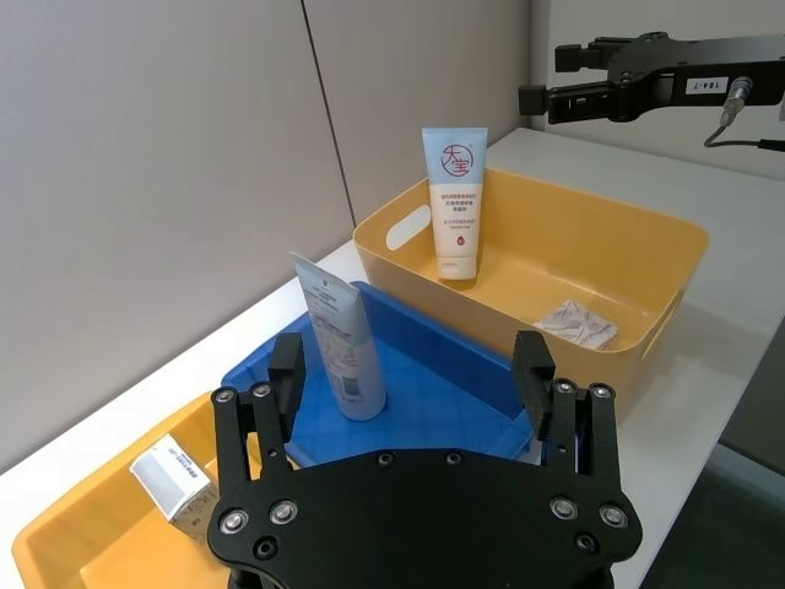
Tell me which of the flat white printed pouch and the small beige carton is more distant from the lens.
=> The flat white printed pouch.
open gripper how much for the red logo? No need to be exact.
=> 0.03 metres.
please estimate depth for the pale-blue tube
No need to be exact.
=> 0.40 metres.
